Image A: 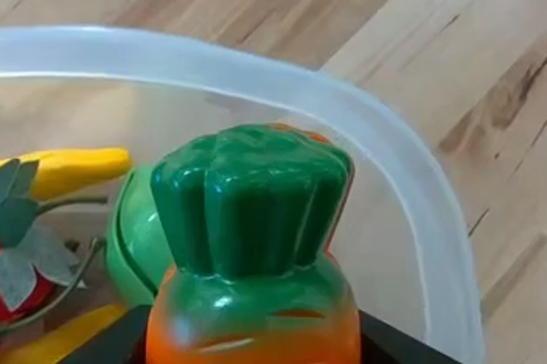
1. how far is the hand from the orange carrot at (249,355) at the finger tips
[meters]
Around 0.035 metres to the orange carrot at (249,355).
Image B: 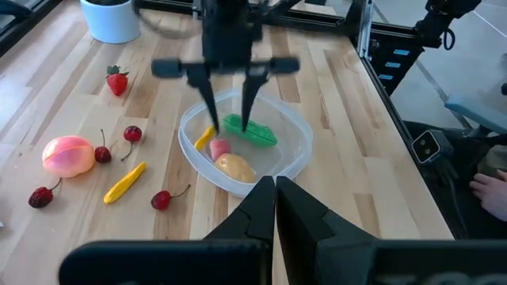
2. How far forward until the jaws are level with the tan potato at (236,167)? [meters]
Close to 0.221 metres.
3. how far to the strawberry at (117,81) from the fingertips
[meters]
I estimate 0.412 metres.
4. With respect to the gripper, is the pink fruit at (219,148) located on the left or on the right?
I'd say left.
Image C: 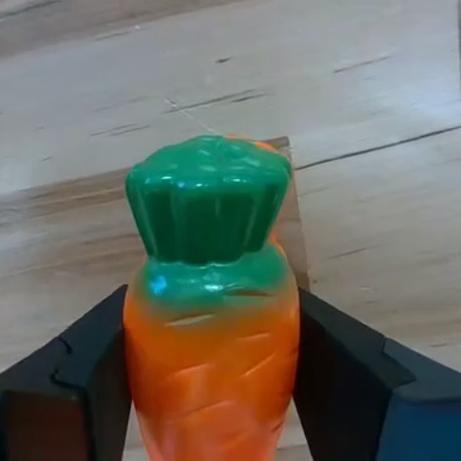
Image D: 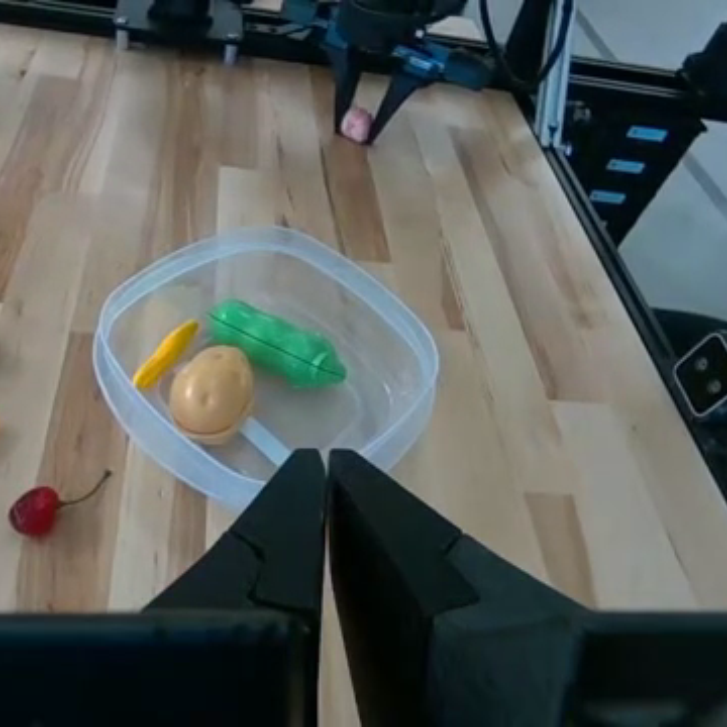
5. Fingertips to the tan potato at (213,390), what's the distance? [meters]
It's 0.243 metres.
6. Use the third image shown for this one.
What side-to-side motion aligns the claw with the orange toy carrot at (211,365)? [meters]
Something like 0.004 metres to the left.
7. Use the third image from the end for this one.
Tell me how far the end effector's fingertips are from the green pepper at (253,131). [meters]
Looks like 0.285 metres.
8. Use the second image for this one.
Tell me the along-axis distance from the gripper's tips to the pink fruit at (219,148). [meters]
0.253 metres or so.
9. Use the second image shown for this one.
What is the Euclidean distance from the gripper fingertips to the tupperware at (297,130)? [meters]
0.333 metres away.
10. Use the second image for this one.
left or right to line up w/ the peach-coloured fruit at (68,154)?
Left for the peach-coloured fruit at (68,154).
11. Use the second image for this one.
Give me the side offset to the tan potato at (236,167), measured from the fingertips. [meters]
For the tan potato at (236,167): 0.037 metres to the left.
